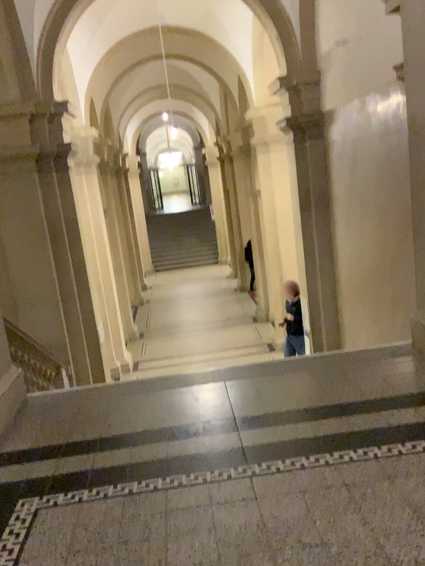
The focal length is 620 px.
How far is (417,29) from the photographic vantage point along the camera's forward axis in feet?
12.5

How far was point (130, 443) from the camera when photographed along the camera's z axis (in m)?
3.41

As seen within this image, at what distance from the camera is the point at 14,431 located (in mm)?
3727

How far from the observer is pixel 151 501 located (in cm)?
275

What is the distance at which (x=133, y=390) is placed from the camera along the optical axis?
13.8 feet

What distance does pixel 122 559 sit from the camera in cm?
233

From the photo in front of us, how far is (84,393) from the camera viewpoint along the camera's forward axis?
14.1 feet

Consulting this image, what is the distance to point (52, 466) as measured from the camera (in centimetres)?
324

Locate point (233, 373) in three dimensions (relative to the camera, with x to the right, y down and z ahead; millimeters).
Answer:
(141, 621, 4237)

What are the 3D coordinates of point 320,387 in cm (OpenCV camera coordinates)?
(68, 66, 387)

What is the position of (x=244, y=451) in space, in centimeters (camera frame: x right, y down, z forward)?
(16, 85, 308)

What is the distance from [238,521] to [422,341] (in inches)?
84.0

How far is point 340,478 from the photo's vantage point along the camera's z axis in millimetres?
2735
